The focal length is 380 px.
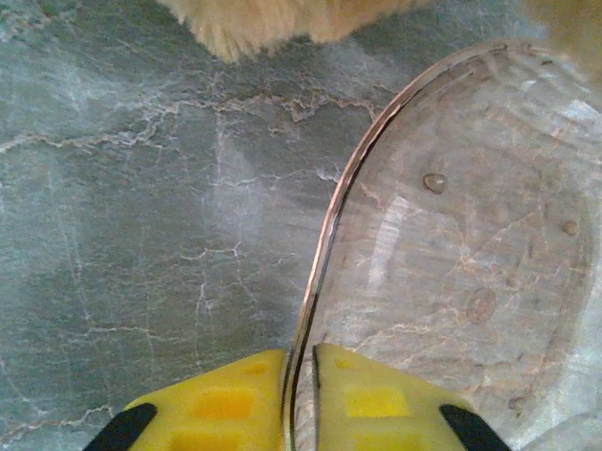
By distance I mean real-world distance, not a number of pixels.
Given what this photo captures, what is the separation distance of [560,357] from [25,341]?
173mm

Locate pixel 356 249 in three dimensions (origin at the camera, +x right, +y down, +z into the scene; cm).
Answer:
(1.5, 0.7, 10.3)

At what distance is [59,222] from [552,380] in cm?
17.2

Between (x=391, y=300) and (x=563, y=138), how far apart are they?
82 millimetres

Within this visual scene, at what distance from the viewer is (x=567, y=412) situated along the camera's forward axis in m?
0.15

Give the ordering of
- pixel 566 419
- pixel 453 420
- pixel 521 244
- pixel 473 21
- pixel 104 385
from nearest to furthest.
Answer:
pixel 453 420 → pixel 104 385 → pixel 473 21 → pixel 521 244 → pixel 566 419

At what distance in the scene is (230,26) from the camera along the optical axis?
2.52 inches

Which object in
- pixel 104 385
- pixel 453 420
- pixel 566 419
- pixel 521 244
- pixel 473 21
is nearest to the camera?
pixel 453 420

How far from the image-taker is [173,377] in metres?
0.09

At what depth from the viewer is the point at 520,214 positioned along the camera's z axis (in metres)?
0.12

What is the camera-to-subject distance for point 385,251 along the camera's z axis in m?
0.11

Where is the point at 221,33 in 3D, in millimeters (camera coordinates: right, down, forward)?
(-14, -35, 68)

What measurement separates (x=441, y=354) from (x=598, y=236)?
79 mm

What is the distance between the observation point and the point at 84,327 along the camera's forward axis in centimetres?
8.1

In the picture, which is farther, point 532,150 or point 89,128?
point 532,150

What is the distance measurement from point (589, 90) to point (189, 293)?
144mm

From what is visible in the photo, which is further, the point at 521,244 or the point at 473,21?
the point at 521,244

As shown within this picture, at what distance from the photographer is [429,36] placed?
0.333ft

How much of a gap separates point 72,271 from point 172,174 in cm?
2.9

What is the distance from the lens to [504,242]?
124mm

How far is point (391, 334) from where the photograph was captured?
112 millimetres

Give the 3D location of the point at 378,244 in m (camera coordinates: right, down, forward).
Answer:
(0.022, 0.005, 0.106)

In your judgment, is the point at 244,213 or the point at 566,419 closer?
the point at 244,213
